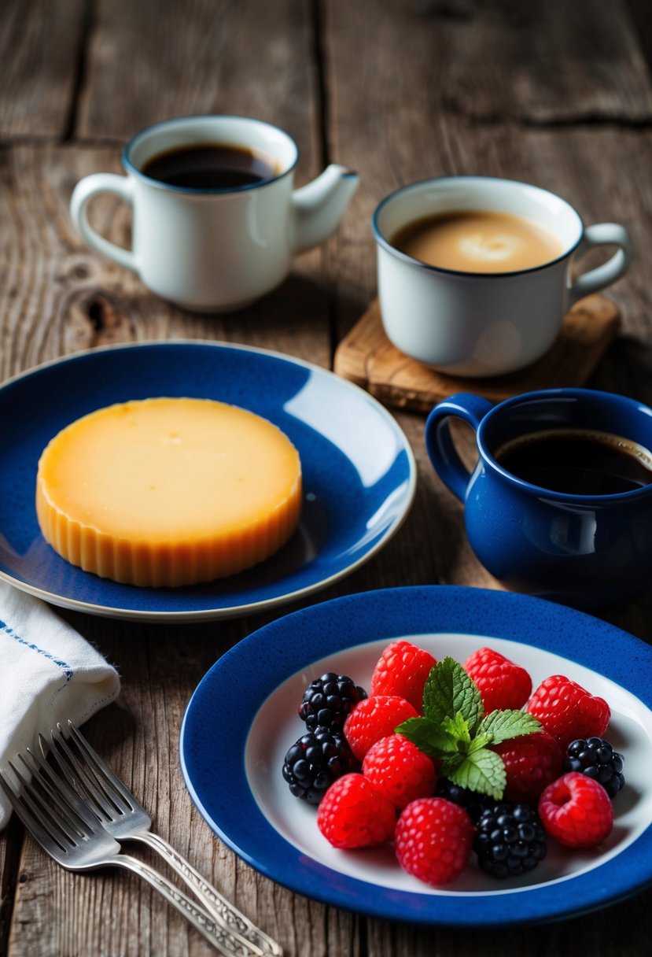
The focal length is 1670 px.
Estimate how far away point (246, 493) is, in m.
0.73
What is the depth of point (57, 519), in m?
0.71
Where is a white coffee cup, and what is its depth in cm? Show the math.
Position in the image: (214, 222)
Endpoints: (74, 222), (346, 205)
Size in the image = sqrt((346 - 74)^2 + (222 - 205)^2) = 273 px
True size ≈ 14.3 cm
Distance from the camera = focal length * true size / size in the image = 1670 * 14.3 / 273 = 87.5 cm
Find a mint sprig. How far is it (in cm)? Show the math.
Position in the image: (465, 730)
Endpoints: (429, 677), (502, 792)
Size in the image = sqrt((502 - 429)^2 + (792 - 677)^2) = 136 px
True size ≈ 4.9 cm
Distance from the camera = focal length * true size / size in the image = 1670 * 4.9 / 136 = 60.2 cm
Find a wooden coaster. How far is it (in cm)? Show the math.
Position in the image: (436, 386)
Endpoints: (338, 375), (610, 344)
Size in the image = sqrt((610 - 338)^2 + (375 - 344)^2) = 274 px
True size ≈ 13.8 cm
Distance from the camera = focal length * true size / size in the image = 1670 * 13.8 / 274 = 84.1 cm
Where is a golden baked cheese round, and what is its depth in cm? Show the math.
Position in the image: (168, 490)
Endpoints: (36, 496), (300, 486)
Size in the image = sqrt((300 - 36)^2 + (496 - 486)^2) = 264 px
True size ≈ 11.5 cm
Distance from the camera = focal length * true size / size in the image = 1670 * 11.5 / 264 = 72.7 cm
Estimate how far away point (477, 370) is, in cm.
81.4
